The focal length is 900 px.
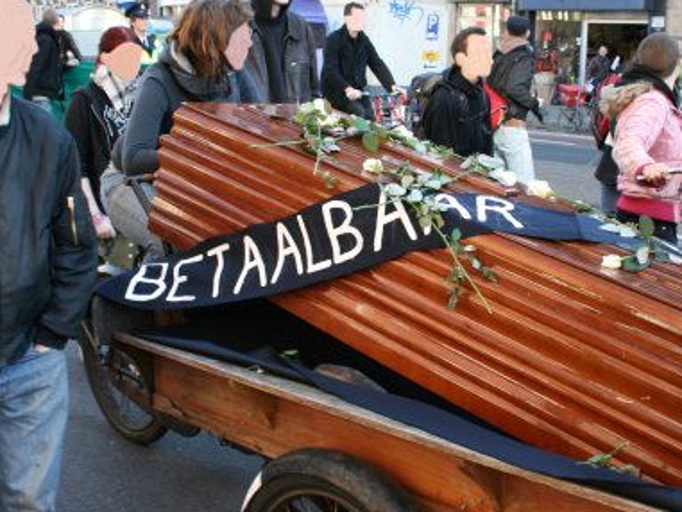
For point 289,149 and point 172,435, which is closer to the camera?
point 289,149

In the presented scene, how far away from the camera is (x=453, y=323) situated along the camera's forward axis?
2.58 meters

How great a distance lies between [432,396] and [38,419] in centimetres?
124

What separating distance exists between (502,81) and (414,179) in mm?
5412

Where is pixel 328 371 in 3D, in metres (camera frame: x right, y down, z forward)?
(-0.04, 0.37, 2.94)

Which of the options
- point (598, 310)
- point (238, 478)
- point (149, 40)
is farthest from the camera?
point (149, 40)

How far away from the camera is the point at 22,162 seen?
265 cm

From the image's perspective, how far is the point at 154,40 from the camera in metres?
16.9

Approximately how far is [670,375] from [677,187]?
267 centimetres

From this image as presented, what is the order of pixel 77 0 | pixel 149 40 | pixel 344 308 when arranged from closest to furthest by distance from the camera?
1. pixel 344 308
2. pixel 149 40
3. pixel 77 0

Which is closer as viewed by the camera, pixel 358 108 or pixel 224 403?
pixel 224 403

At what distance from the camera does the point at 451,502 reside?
2250 mm

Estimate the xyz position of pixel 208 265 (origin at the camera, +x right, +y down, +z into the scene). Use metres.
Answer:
(-0.47, 0.03, 3.23)

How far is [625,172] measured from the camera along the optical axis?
449cm

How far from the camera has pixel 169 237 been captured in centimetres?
360

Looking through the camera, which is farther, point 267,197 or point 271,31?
point 271,31

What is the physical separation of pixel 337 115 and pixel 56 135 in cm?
116

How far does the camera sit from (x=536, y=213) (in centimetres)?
275

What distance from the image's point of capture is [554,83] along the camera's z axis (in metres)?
26.8

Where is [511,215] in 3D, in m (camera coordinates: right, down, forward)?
(0.51, -0.12, 2.71)

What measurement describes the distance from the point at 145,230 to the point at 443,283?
188cm

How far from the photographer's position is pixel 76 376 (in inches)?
209

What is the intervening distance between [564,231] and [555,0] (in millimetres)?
25962
